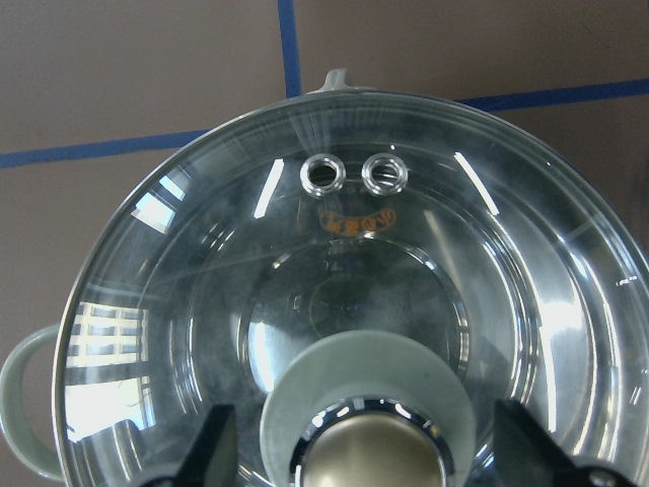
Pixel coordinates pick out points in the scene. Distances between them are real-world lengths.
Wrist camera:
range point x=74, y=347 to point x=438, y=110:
6.6 inches
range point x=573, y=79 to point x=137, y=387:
12.3 inches
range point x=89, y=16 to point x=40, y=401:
10.4 inches
